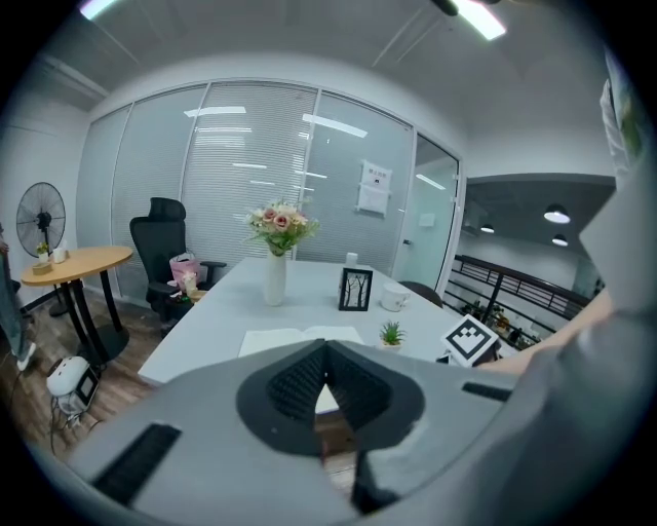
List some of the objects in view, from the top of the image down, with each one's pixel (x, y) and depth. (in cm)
- pink flower bouquet: [280, 224], 34.6 cm
- white flower vase: [275, 275], 47.5 cm
- black picture frame: [363, 277], 55.0 cm
- black office chair: [427, 293], 118.4 cm
- white mug: [394, 296], 55.4 cm
- small green potted plant: [391, 336], 32.8 cm
- open white book: [254, 341], 31.7 cm

